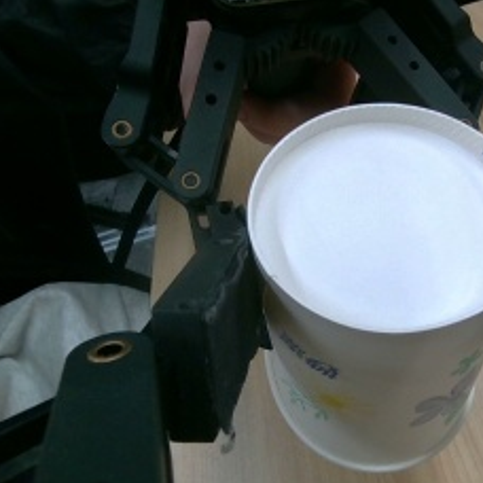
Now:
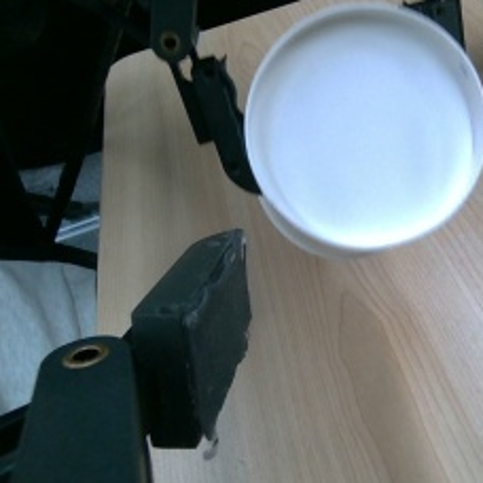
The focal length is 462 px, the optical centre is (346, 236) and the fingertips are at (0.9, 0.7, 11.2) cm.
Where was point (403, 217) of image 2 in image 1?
[433, 302]
